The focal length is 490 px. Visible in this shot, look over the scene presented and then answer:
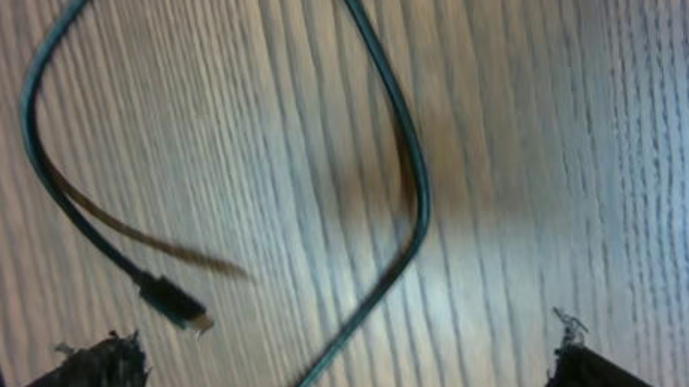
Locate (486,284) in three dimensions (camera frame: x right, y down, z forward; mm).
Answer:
(52, 34, 178)

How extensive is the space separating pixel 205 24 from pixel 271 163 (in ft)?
0.18

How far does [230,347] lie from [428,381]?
81 millimetres

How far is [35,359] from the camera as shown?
219 mm

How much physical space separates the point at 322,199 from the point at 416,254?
0.04 meters

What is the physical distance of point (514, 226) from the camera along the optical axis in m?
0.17

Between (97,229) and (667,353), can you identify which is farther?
(97,229)

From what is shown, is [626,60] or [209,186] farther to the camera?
[209,186]

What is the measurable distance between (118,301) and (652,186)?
210 millimetres

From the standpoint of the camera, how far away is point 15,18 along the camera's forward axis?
0.614 feet

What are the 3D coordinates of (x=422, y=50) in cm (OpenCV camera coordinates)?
(2.7, -4.9, 16.5)

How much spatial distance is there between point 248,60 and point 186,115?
0.03 metres

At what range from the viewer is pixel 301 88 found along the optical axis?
0.573ft

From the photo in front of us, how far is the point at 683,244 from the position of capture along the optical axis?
0.16 m

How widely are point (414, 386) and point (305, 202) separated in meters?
0.09

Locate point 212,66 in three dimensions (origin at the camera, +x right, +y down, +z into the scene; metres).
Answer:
(-0.048, -0.047, 0.178)

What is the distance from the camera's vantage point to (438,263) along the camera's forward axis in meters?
0.18

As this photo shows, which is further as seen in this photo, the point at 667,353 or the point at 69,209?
the point at 69,209

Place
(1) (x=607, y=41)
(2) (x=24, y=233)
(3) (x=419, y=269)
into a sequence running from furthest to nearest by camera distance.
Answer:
(2) (x=24, y=233) > (3) (x=419, y=269) > (1) (x=607, y=41)

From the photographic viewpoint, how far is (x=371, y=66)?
0.555ft

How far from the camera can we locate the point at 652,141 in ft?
0.52

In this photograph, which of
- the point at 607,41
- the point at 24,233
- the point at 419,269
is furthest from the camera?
the point at 24,233

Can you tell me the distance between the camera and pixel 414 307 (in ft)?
0.60
